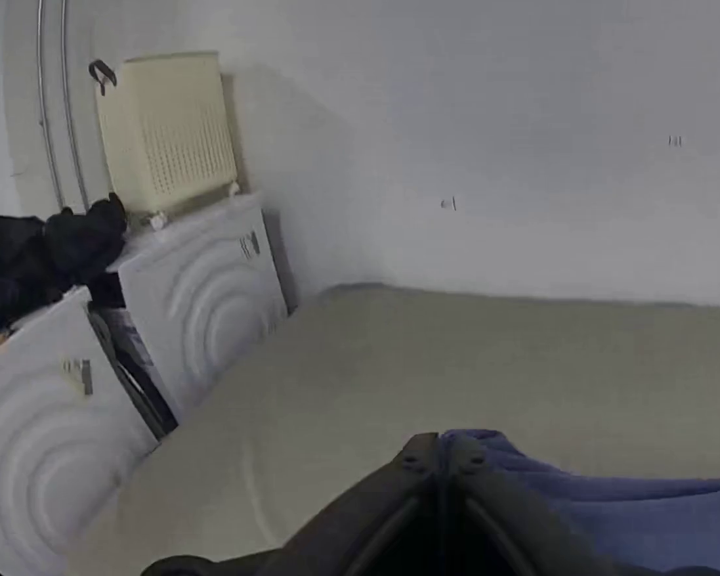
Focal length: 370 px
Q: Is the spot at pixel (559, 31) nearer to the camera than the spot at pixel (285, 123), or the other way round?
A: The spot at pixel (559, 31).
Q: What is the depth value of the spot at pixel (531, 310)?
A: Approximately 36.8 inches.
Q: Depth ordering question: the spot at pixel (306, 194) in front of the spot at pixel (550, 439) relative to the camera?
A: No.
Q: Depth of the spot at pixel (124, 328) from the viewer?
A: Approximately 32.1 inches.
